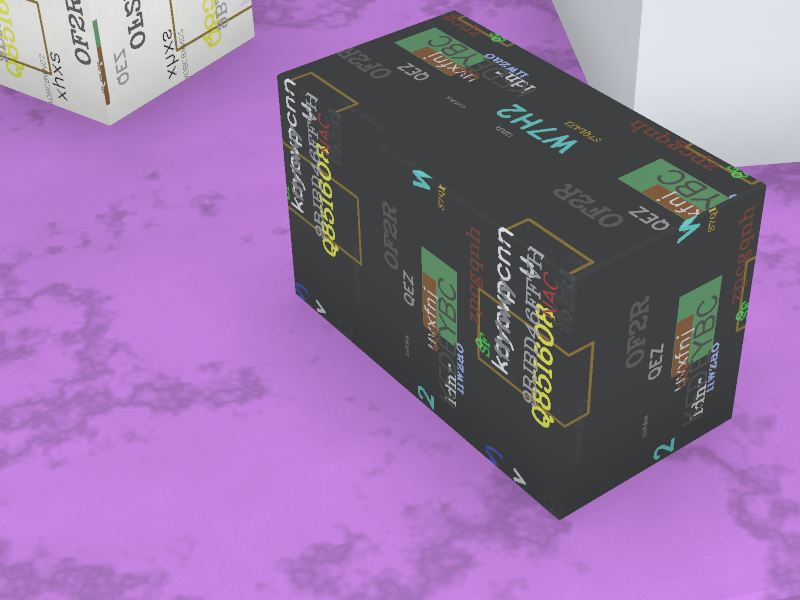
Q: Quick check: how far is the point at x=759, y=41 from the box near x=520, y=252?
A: My estimate is 182 millimetres.
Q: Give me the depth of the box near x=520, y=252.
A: Approximately 344 millimetres.
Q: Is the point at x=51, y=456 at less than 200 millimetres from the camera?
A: no
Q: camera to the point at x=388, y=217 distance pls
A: Somewhere near 390 millimetres.
